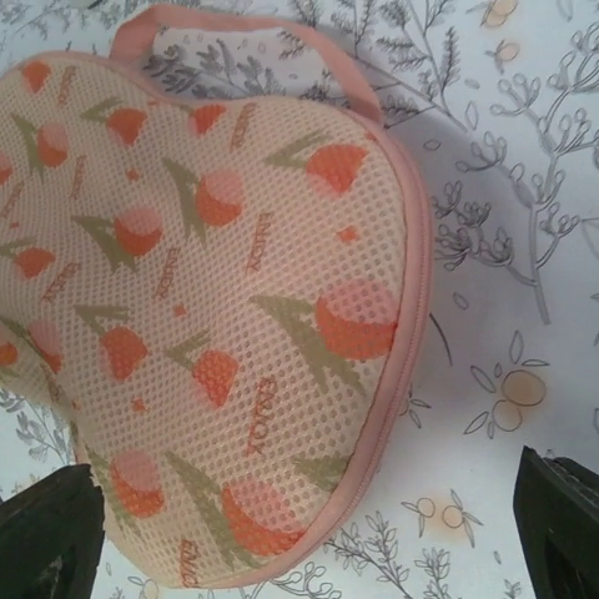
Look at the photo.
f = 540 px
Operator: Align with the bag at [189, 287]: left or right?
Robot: left
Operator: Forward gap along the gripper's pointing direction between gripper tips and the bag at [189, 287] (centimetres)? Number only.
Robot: 10.3
